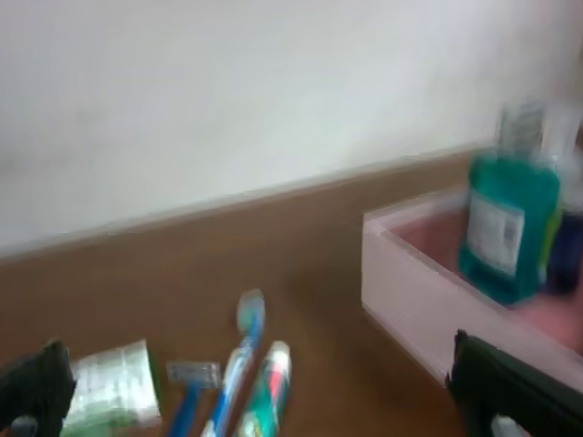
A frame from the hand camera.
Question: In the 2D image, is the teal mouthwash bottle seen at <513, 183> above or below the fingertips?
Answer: The teal mouthwash bottle seen at <513, 183> appears above the fingertips in the 2D image.

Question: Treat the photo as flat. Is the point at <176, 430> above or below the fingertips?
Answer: The point at <176, 430> appears below the fingertips in the photo.

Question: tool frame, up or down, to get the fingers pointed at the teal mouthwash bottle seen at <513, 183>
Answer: To aim directly at the teal mouthwash bottle seen at <513, 183>, the end effector must shift, in its own frame, down.

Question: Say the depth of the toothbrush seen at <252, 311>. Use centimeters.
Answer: By my estimate, the toothbrush seen at <252, 311> is 38.0 cm from the camera.

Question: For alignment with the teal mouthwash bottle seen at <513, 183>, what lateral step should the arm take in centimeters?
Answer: The left-right offset of the teal mouthwash bottle seen at <513, 183> with respect to the end effector is 20.3 cm right.

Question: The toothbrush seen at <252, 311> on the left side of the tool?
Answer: yes

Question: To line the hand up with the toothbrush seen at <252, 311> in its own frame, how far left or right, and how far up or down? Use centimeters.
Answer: Aligning the claw with the toothbrush seen at <252, 311> in the tool frame takes 1.1 cm left and 17.4 cm down.

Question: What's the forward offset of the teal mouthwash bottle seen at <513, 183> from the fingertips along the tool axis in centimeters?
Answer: Measured along the approach axis, the fingertips are short of the teal mouthwash bottle seen at <513, 183> by 22.8 cm.

